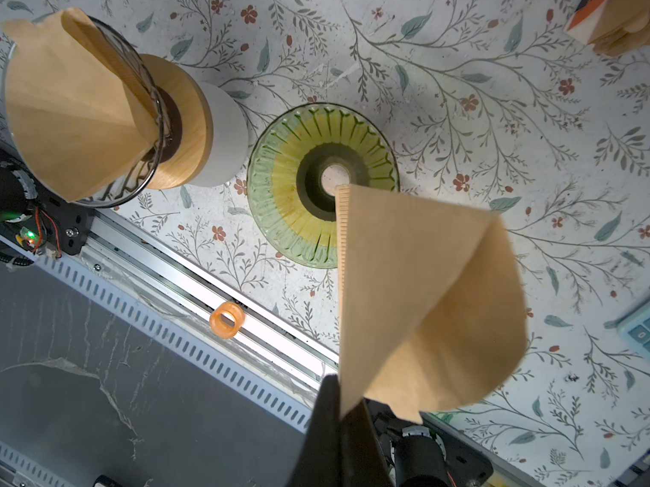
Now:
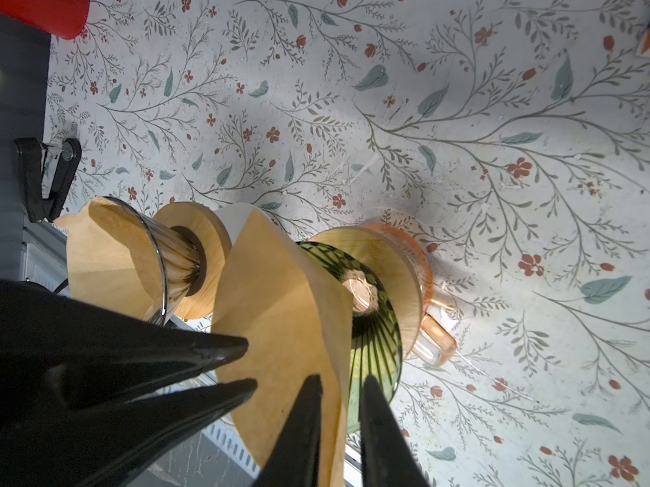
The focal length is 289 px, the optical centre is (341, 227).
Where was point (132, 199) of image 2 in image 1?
hidden
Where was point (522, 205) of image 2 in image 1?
[465, 134]
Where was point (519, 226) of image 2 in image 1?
[459, 150]
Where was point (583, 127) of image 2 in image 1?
[519, 79]
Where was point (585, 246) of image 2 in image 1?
[499, 172]
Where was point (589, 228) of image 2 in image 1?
[504, 159]
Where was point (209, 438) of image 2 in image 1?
[140, 329]
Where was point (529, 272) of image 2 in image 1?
[459, 188]
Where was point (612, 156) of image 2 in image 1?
[531, 106]
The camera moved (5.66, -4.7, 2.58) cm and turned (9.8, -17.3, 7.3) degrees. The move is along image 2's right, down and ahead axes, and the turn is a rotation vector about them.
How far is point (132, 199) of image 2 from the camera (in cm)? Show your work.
In image 1: hidden, so can't triangulate
Depth ≈ 42.3 cm
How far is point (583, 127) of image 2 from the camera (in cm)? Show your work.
In image 1: (519, 79)
Lens distortion: small, but non-square pixels can throw off triangulation
Depth ≈ 21.8 cm
